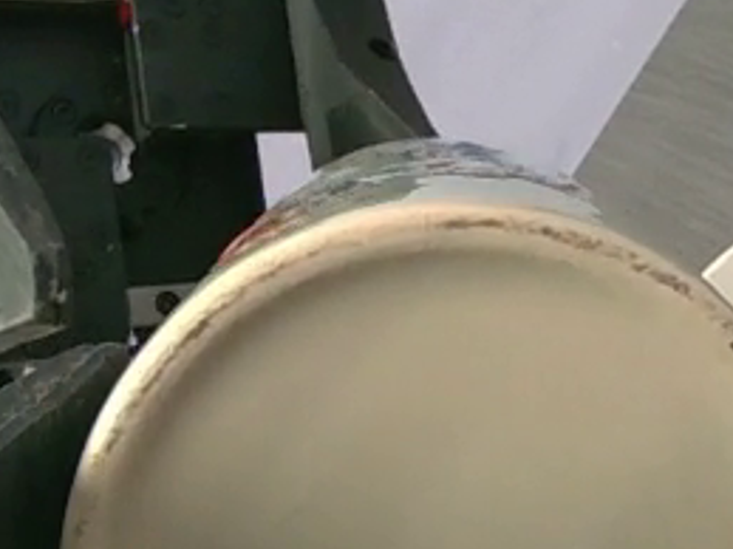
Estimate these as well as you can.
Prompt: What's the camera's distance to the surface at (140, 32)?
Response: 286mm

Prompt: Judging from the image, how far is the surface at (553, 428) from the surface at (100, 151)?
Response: 192mm

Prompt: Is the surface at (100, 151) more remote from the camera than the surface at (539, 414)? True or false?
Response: true

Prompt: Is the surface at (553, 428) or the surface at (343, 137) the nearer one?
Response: the surface at (553, 428)

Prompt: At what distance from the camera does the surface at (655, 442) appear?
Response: 107mm

